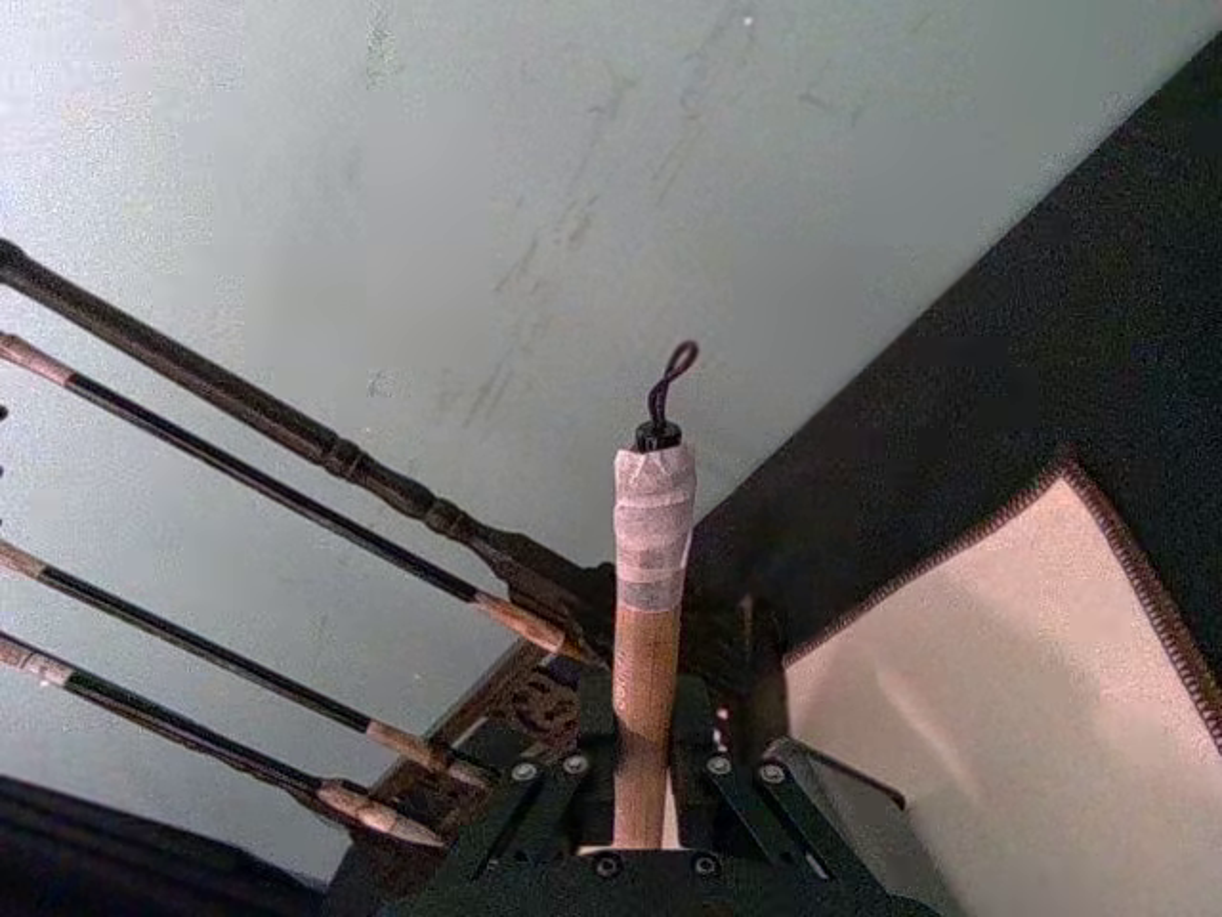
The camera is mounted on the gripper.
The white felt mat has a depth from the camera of 20.2 cm.
